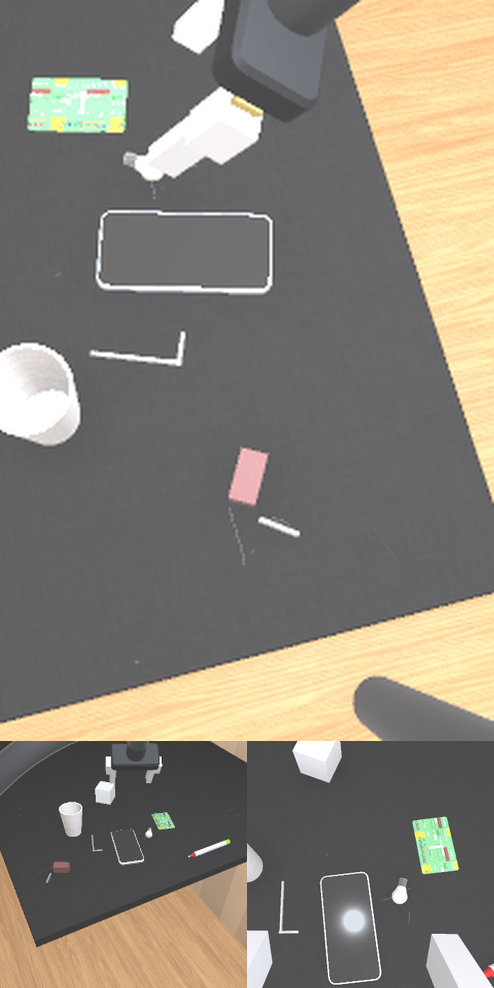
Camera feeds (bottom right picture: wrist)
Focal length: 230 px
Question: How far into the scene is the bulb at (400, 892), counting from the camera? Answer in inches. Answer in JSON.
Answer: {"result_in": 12.8}

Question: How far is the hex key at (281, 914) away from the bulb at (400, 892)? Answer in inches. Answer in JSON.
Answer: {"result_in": 6.7}

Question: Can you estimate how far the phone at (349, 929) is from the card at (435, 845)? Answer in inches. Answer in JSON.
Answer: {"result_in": 7.0}

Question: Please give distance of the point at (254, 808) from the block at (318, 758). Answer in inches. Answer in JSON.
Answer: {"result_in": 5.2}

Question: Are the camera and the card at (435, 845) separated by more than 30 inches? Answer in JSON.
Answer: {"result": false}

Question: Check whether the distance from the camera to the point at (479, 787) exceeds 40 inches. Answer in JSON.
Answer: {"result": false}

